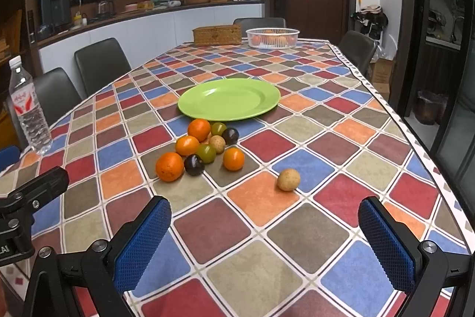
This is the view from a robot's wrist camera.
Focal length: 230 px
**Question:** What distance separates the green plate from the camera, in mm? Number only.
**Answer:** 501

**Question:** What does the small round tan fruit at 289,179 measure across, in mm? Number only.
**Answer:** 27

